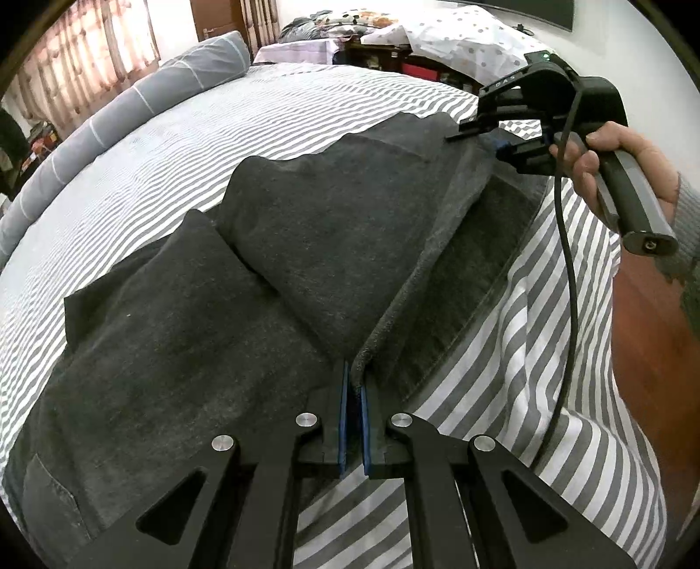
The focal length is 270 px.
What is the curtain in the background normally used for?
It is used to cover a window to block light and give privacy.
Estimate how far from the lens point (469, 321) is. Answer in a sentence.
I'd say 5.8 in.
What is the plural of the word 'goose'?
Geese
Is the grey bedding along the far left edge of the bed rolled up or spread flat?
Rolled up
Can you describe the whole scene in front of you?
A dark grey garment is spread out on a bed with a striped sheet, and my gripper is pinching part of it. On the right, a hand holds a black handheld device with a cable, which also reaches toward the fabric. Behind the bed are a patterned curtain, a rolled grey bedding item and some piled fabrics.
What's the range from the camera to point (303, 182)? Tell me briefly.
Roughly 6.5 in from the viewpoint.
please estimate depth for the pants located at (306, 245)
Tell me briefly.
5.6 in or so.
What's the camera's distance to the striped bed sheet located at (197, 145)? Tell me briefly.
Somewhere near 12.5 in.
